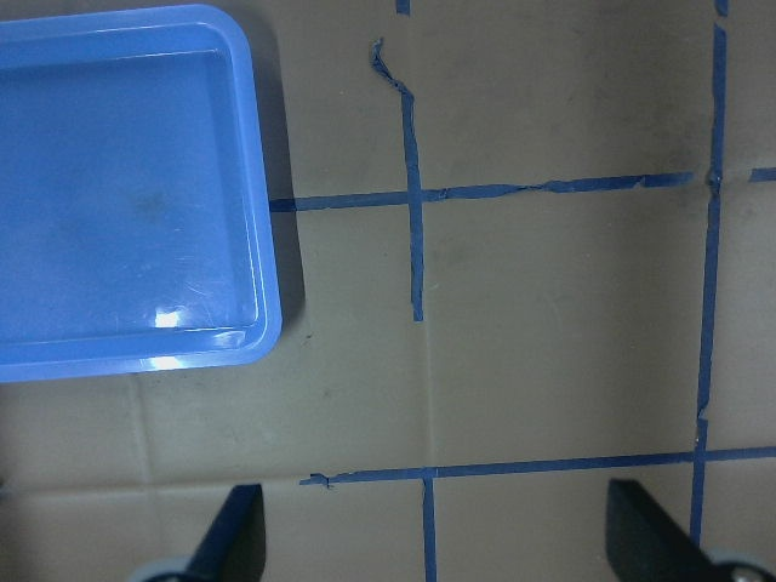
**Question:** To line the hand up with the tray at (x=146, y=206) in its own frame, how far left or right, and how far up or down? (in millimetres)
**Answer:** left 209, up 98

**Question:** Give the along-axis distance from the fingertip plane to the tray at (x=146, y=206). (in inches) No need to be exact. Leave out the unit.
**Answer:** 12

